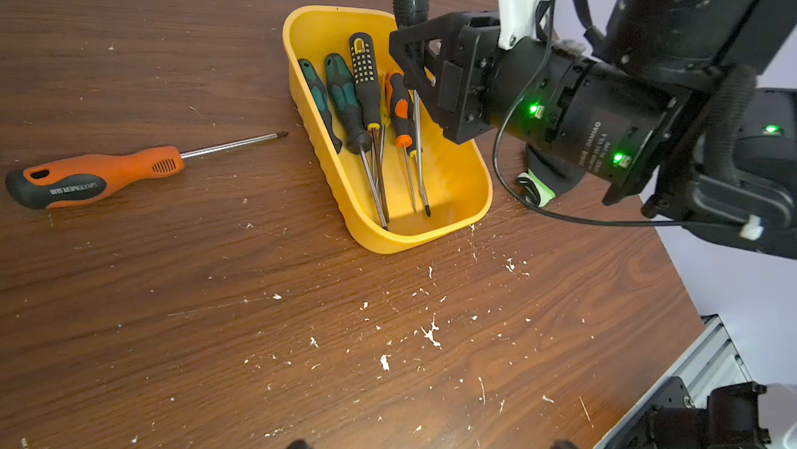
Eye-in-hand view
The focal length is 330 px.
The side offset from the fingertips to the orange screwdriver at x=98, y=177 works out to 0.24 meters left.
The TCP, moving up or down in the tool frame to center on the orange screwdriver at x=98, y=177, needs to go 0.03 meters up.
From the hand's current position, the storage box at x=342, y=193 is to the left.
